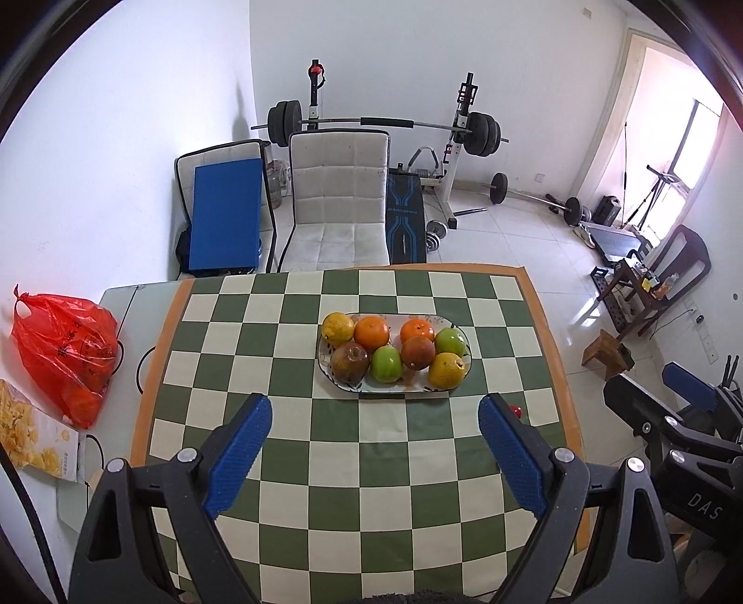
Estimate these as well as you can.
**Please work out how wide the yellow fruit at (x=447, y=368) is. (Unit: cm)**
Looks like 6.0 centimetres.

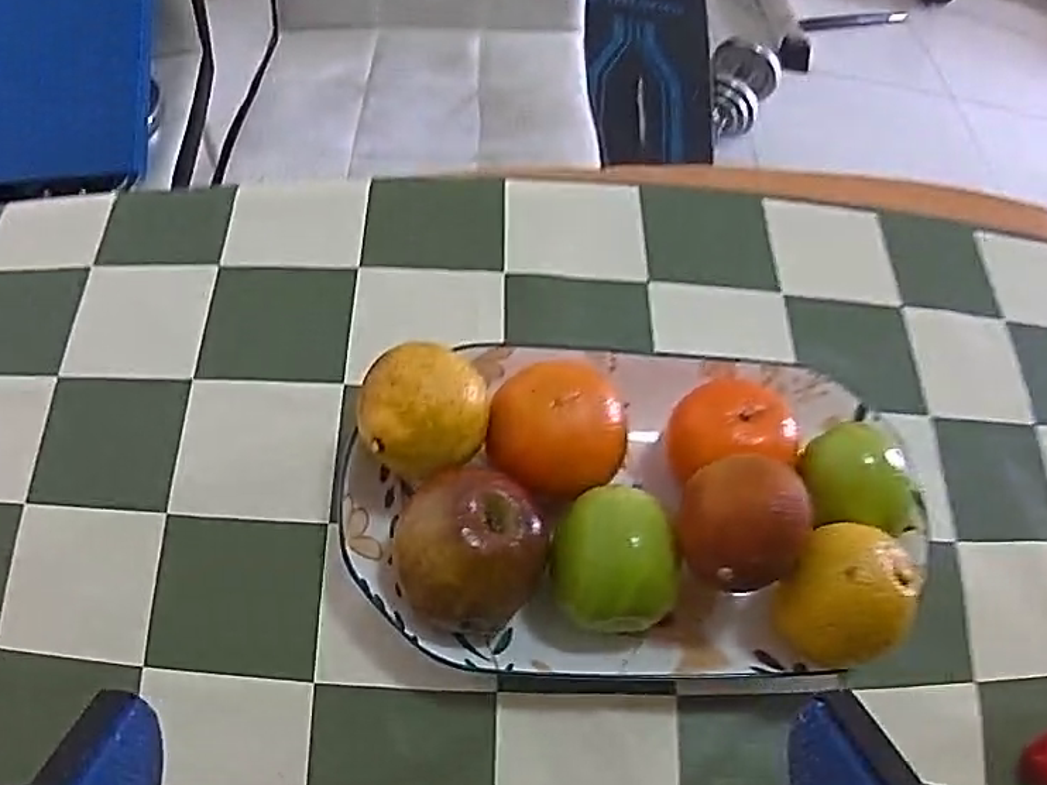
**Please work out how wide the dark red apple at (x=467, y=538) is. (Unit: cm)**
Looks like 6.0 centimetres.

